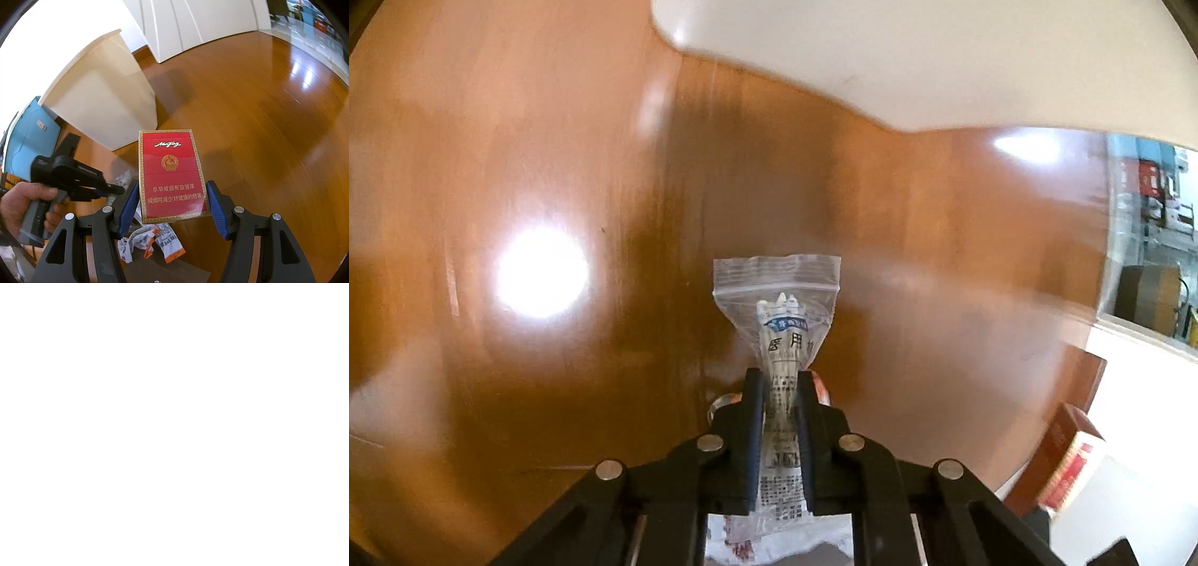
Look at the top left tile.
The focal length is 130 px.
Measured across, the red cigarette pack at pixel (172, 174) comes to five centimetres.
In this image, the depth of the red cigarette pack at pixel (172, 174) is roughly eleven centimetres.
